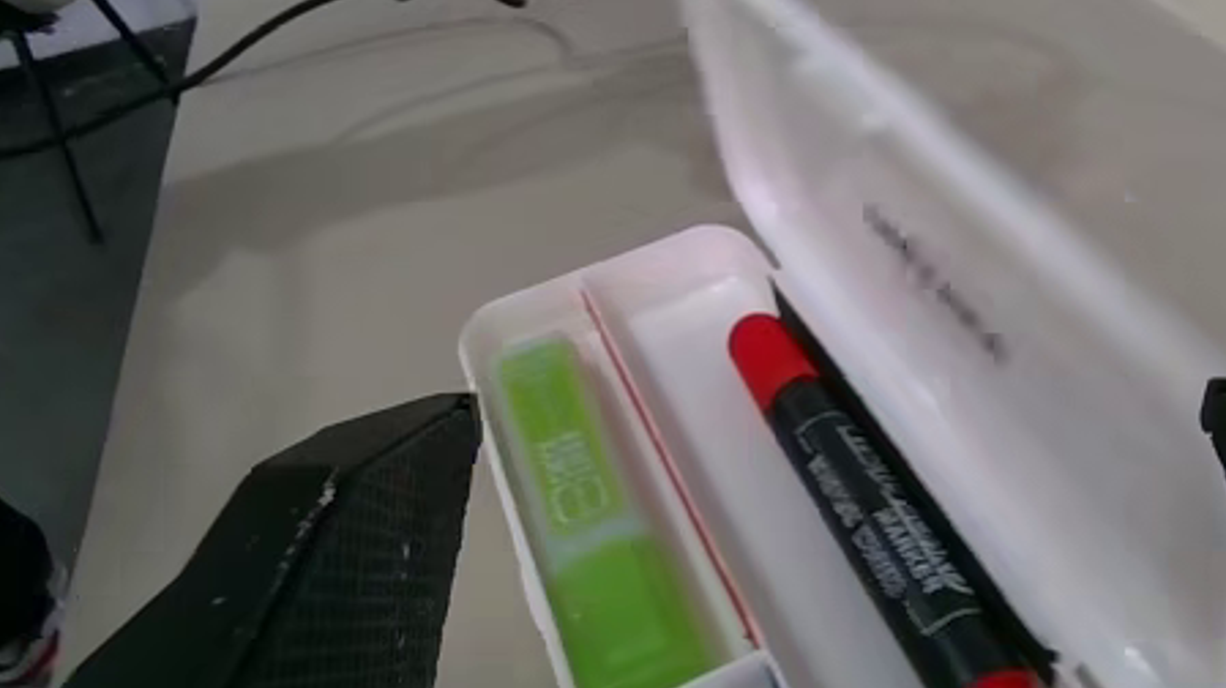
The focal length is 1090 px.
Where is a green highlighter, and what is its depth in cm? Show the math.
Location: (626, 621)
Opposite edges: (534, 542), (634, 504)
Apparent size = √((634 − 534)² + (542 − 504)²) = 107 px
True size ≈ 2.2 cm
Depth = focal length × true size / apparent size = 1090 × 2.2 / 107 = 22.4 cm
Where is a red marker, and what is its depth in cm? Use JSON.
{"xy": [973, 672], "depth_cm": 18.7}
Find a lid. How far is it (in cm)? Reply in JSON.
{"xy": [1033, 386], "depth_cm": 19.9}
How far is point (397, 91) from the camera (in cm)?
42.8
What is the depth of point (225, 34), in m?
0.483
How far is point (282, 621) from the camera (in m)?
0.062
